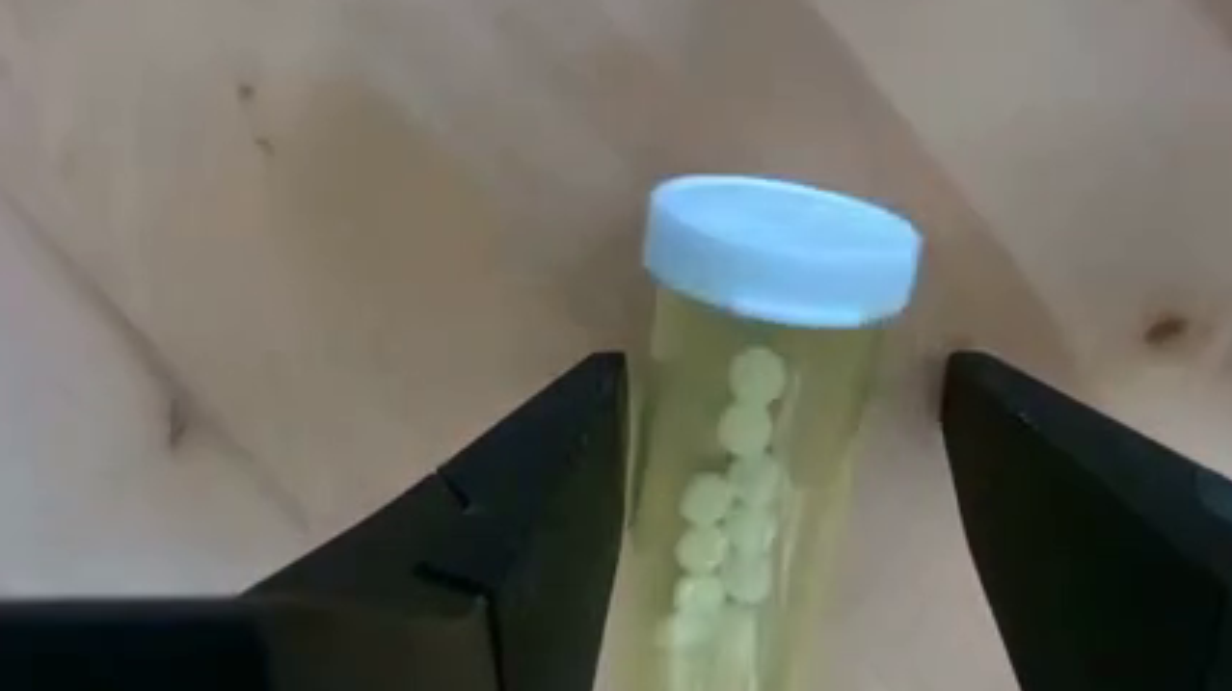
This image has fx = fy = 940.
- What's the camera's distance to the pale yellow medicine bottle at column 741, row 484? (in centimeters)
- About 10 centimeters.
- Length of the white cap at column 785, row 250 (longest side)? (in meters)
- About 0.03 meters.
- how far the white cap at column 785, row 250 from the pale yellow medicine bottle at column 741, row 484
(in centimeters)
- About 3 centimeters.
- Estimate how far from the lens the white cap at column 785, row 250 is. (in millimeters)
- About 91 millimeters.
